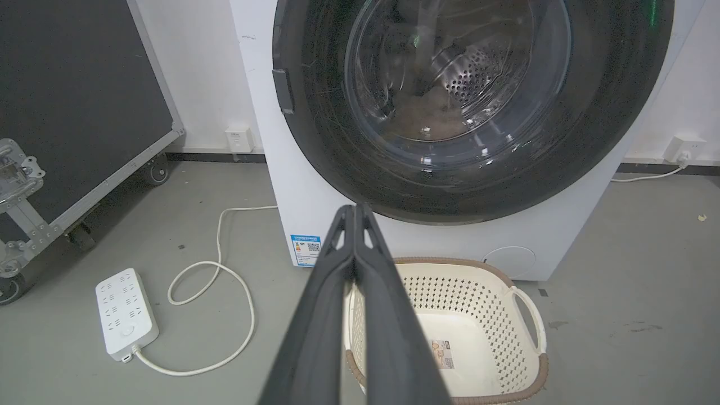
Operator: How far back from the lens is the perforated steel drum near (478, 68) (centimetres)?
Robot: 41.5 cm
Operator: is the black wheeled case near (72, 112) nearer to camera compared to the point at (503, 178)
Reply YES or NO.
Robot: NO
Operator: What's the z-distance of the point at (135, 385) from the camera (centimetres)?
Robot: 51.6 cm
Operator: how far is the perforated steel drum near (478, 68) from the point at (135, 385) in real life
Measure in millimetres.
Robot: 854 mm
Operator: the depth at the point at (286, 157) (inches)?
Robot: 19.6 in
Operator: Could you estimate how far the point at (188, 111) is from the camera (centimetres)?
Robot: 109.5 cm
